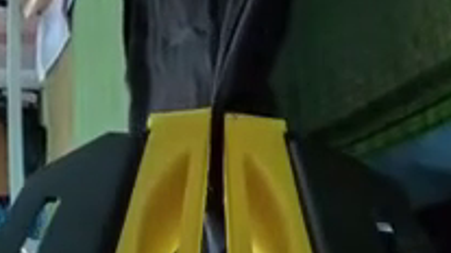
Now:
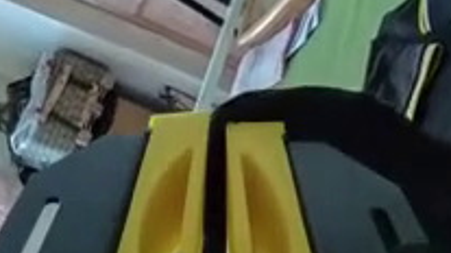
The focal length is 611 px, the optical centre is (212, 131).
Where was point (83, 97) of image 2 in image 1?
out of view
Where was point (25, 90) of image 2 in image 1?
out of view
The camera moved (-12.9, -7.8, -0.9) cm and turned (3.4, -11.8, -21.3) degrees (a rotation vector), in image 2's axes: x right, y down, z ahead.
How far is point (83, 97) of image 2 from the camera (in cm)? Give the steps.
In image 1: out of view, so can't triangulate
Depth by eye ≈ 343.4 cm
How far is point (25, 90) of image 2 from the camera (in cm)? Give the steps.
In image 1: out of view, so can't triangulate
Depth by eye ≈ 353.5 cm
